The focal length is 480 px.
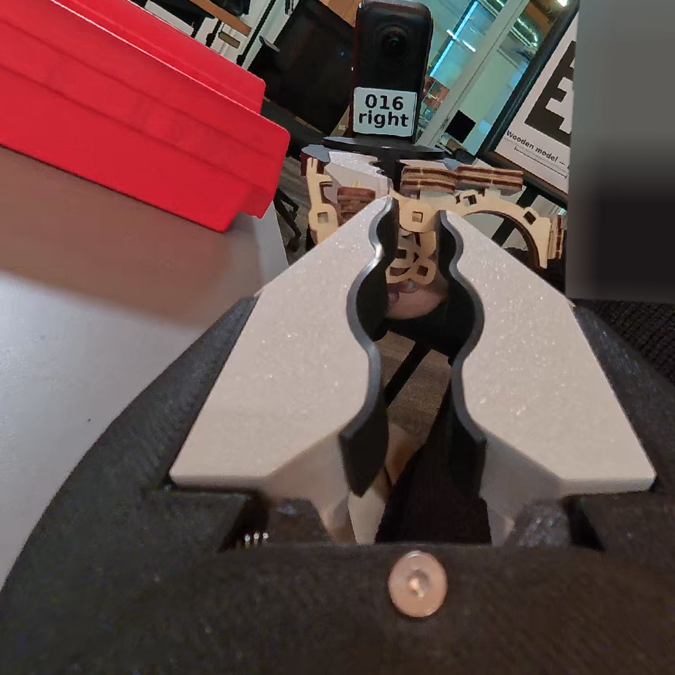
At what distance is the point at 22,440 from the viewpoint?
20.0 cm

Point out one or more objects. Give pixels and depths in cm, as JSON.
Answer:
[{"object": "grey table", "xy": [37, 333], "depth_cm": 24.0}]

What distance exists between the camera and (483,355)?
81 mm

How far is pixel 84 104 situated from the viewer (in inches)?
12.86

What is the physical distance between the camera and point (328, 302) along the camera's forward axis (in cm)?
9.6

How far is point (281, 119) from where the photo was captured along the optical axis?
2174mm

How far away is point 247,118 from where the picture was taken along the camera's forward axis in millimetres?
339

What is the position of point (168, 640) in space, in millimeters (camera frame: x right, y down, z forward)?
(-15, 27, 56)

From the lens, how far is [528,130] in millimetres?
724

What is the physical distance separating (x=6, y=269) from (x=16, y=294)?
0.021 metres

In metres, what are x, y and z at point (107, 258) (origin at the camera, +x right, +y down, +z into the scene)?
(-0.128, -0.051, 0.307)

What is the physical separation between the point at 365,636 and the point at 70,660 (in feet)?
0.096

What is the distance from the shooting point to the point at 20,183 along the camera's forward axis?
32.2 cm

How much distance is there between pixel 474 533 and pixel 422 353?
0.740 metres
